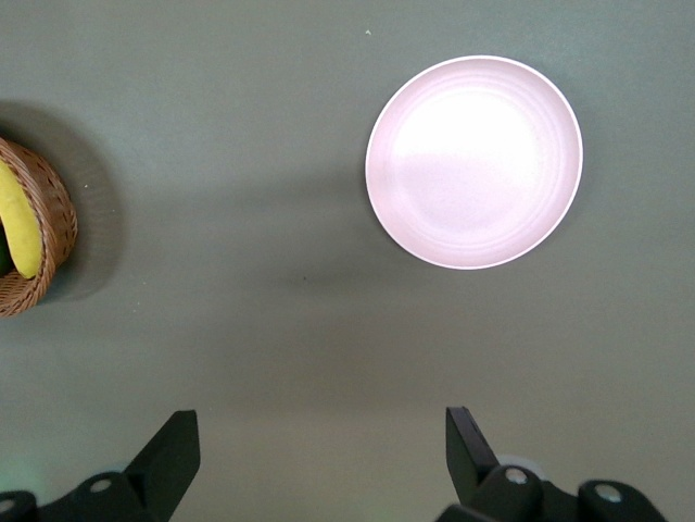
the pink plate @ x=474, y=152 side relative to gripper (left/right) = right
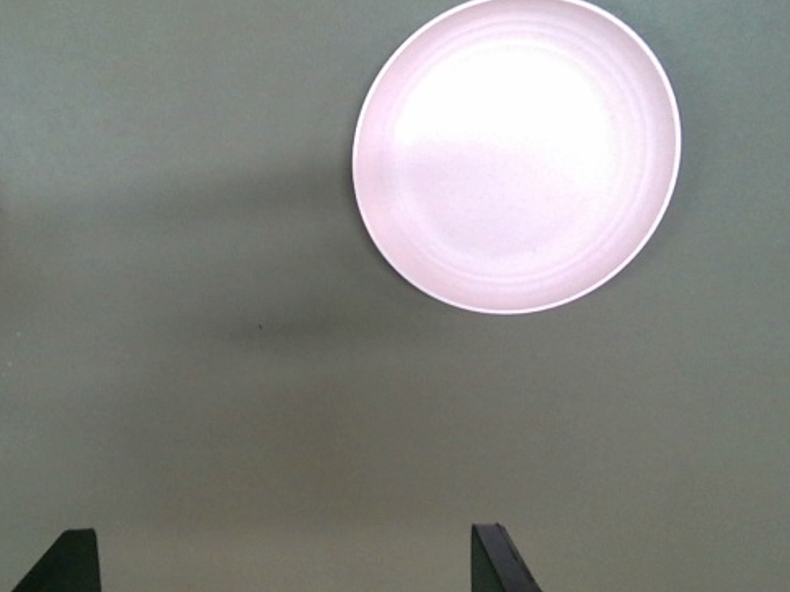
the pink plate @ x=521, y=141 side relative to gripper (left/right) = right
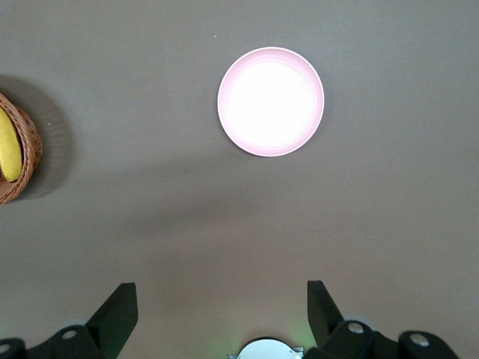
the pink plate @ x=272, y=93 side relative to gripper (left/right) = right
